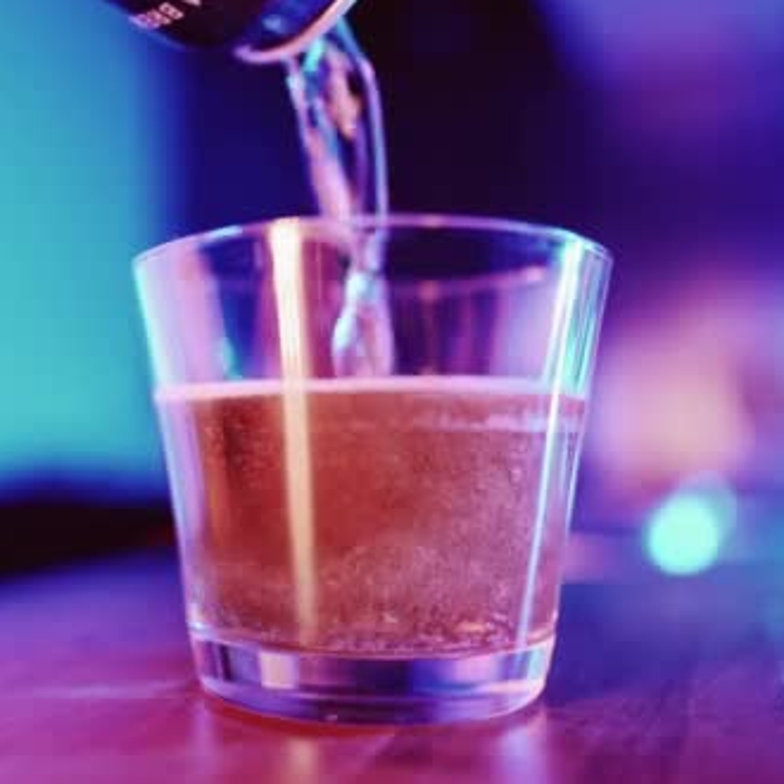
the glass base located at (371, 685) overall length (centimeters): 5.9
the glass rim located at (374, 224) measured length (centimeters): 8.6
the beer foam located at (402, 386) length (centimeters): 7.5
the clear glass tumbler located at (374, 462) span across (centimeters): 9.1
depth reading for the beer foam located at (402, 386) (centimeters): 24.5
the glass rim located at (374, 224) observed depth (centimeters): 25.9
